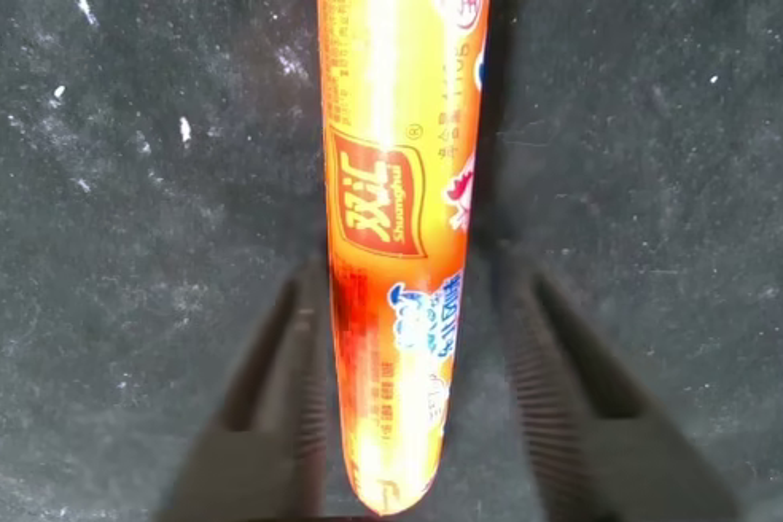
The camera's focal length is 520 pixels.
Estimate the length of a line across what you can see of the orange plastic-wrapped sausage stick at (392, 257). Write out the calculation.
Physical size ≈ 2.8 cm
Edge pixels: (330, 257), (463, 257)
Size in pixels = 463 - 330 = 133 px
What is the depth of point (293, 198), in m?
0.122
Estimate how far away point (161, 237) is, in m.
0.128
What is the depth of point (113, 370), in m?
0.153
